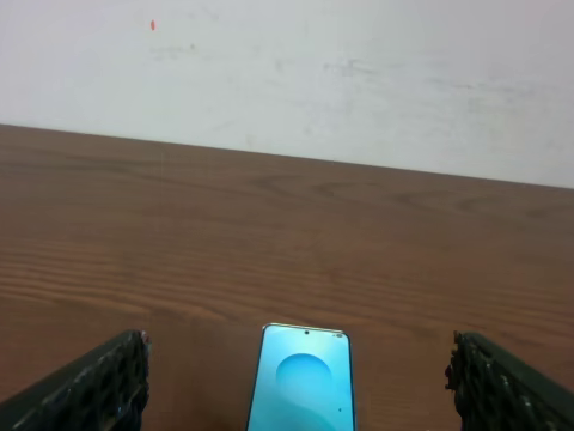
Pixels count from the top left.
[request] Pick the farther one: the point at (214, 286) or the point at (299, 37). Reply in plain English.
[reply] My answer is the point at (299, 37).
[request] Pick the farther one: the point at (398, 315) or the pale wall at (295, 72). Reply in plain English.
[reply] My answer is the pale wall at (295, 72).
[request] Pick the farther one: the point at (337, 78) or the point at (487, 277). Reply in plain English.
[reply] My answer is the point at (337, 78).
